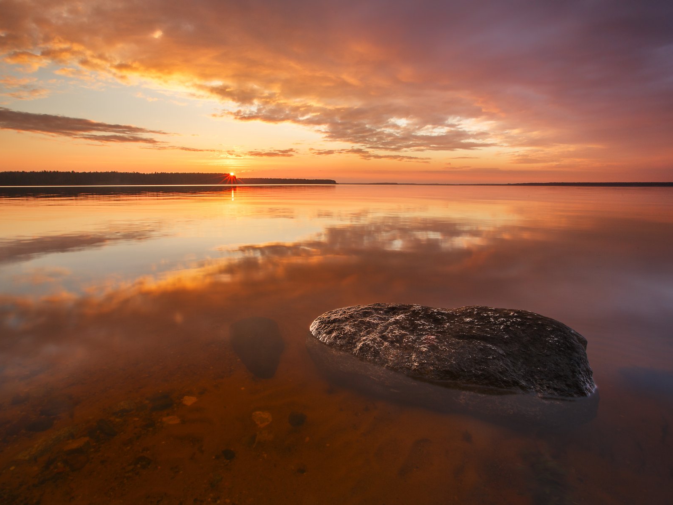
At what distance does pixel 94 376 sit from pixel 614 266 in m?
12.9

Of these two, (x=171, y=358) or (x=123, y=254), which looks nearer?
(x=171, y=358)

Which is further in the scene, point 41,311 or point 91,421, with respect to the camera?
point 41,311

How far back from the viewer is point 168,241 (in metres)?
12.0

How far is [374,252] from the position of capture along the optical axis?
11.1 meters

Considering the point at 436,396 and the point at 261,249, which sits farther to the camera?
the point at 261,249

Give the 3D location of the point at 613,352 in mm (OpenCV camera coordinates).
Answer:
(4148, 1508, 5139)

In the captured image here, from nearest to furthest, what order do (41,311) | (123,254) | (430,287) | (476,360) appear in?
1. (476,360)
2. (41,311)
3. (430,287)
4. (123,254)

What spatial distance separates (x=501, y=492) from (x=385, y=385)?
5.03 ft

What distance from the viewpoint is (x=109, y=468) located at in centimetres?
274

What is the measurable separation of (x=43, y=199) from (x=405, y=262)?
130ft

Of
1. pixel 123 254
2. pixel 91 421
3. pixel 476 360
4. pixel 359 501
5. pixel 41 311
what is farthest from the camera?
pixel 123 254

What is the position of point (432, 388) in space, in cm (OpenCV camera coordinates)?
(114, 163, 397)

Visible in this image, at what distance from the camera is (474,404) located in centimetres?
376

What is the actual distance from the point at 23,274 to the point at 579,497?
435 inches

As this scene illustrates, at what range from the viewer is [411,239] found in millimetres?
13451

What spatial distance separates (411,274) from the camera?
8.76 meters

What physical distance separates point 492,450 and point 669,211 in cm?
3507

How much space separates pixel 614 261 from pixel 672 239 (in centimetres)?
686

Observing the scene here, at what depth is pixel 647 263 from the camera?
417 inches

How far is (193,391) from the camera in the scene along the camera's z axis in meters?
3.81

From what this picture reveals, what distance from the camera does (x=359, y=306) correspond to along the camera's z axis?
5.75 metres

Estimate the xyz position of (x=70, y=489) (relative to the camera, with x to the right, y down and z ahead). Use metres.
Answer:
(-2.15, 1.91, 2.53)
